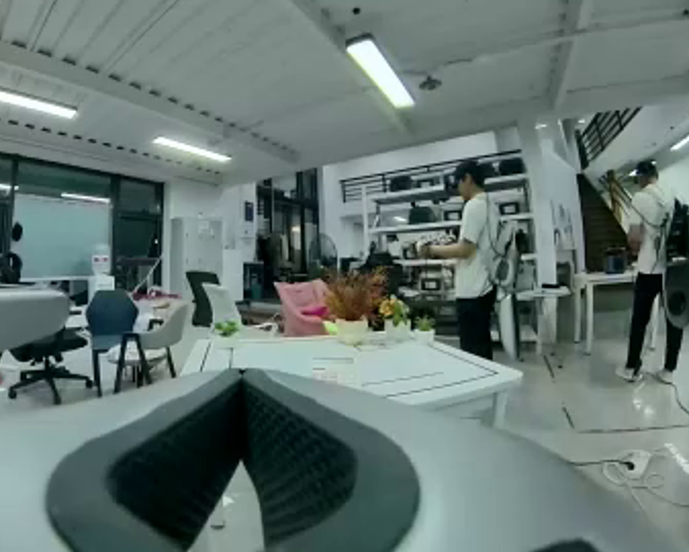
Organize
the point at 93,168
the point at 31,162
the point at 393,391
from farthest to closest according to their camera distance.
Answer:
the point at 93,168, the point at 31,162, the point at 393,391

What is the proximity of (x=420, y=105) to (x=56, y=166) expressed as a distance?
498.7 centimetres

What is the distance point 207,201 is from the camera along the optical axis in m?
4.772

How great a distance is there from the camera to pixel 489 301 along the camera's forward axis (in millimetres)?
2087

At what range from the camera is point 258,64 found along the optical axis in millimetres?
2235

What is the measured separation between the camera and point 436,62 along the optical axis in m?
2.545

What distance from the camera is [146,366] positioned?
156.6 cm

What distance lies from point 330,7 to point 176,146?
2.263 meters

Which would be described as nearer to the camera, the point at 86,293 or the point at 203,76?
the point at 203,76

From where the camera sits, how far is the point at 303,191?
538.4cm

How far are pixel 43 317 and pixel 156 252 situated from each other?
512.2 centimetres

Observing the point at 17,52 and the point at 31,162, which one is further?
the point at 31,162

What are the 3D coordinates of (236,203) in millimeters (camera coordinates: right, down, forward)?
(-1929, -1307, 5242)

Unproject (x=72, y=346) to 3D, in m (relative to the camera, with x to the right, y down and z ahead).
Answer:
(-1.840, 0.591, 1.627)

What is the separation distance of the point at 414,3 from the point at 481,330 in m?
2.291

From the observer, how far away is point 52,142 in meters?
2.580

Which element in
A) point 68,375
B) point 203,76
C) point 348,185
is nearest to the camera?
point 68,375

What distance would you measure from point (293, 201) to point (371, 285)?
4534 mm

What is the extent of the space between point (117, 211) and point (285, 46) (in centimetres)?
355.2

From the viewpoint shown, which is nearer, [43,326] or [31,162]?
[43,326]

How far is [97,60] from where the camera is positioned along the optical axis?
63.24 inches

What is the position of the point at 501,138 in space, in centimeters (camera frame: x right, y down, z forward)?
(325.8, -256.7, 581.7)

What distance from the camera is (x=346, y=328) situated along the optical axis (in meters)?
1.037
